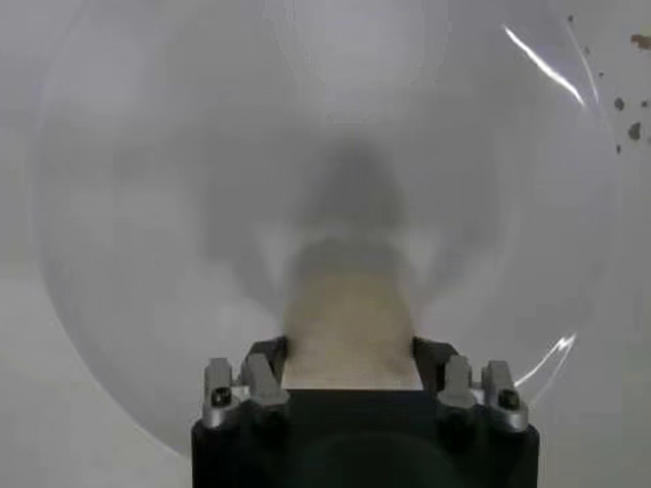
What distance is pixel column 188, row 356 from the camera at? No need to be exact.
roughly 238 mm

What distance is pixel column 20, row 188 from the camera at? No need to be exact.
roughly 237 mm

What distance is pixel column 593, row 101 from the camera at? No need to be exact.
roughly 245 mm

